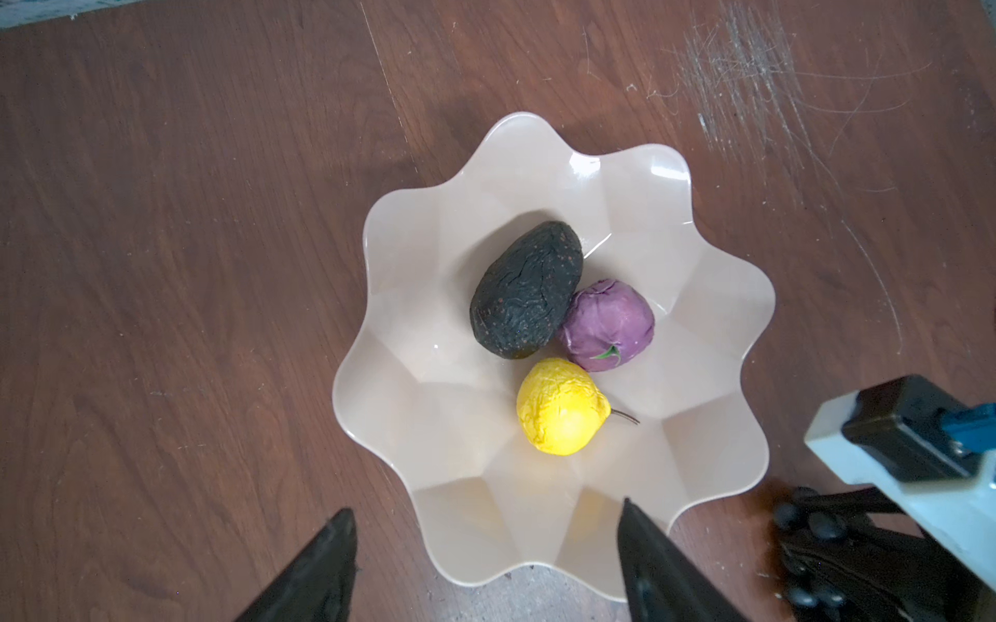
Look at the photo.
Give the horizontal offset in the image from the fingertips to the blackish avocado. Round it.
Right 0.02 m
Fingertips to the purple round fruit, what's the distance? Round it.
0.14 m
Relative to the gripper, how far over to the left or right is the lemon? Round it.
Right 0.04 m
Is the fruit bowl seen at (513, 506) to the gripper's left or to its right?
Right
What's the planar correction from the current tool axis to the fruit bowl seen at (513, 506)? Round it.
Right 0.02 m, down 0.10 m
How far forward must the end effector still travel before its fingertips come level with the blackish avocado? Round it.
0.12 m
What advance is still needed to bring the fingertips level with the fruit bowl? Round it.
0.08 m
